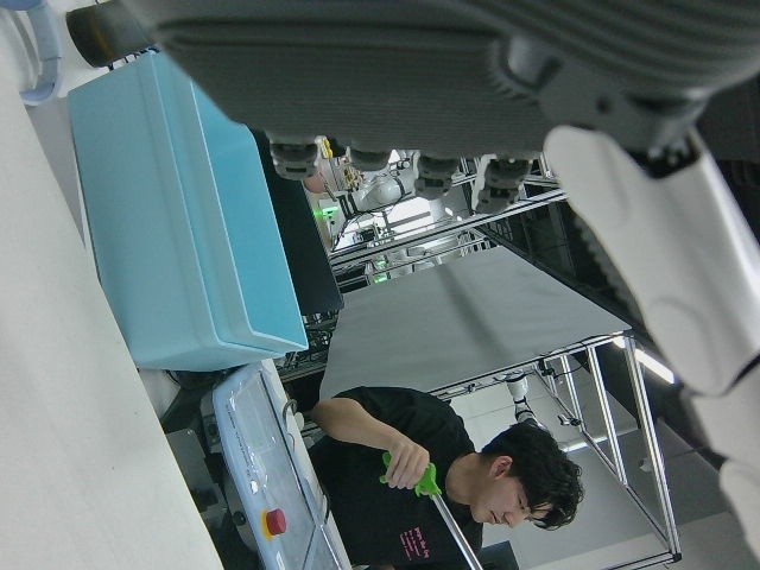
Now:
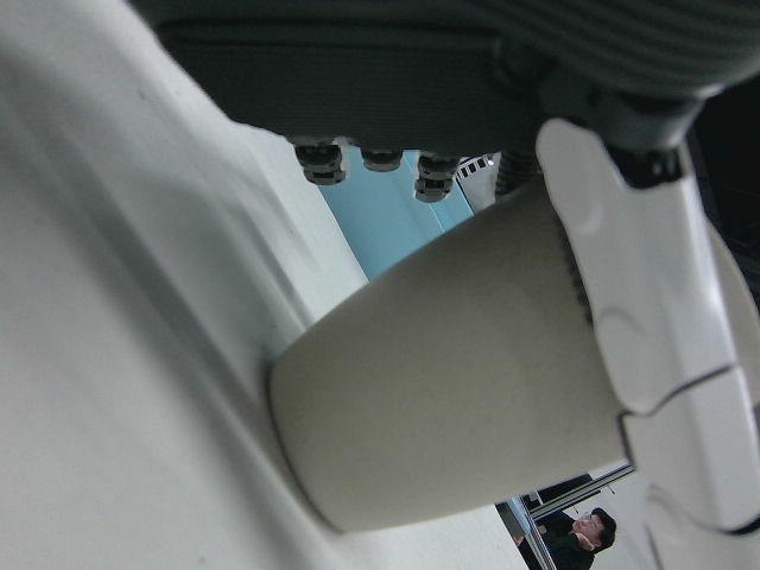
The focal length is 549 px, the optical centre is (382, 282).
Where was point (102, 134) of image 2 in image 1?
out of view
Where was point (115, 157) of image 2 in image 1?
out of view
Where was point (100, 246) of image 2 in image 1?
out of view
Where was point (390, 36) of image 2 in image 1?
on the gripper
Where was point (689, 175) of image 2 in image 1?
on the gripper
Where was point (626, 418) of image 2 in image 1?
on the gripper
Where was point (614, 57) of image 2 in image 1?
on the gripper
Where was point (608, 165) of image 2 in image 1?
moved
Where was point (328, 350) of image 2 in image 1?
out of view
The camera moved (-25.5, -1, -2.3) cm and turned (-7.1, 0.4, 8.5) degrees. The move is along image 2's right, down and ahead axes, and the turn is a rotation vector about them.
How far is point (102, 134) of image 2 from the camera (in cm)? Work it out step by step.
Same point in image 1: out of view, so can't triangulate
Depth ≈ 12.4 cm
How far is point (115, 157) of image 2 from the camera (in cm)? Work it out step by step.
Same point in image 1: out of view, so can't triangulate
Depth ≈ 12.5 cm
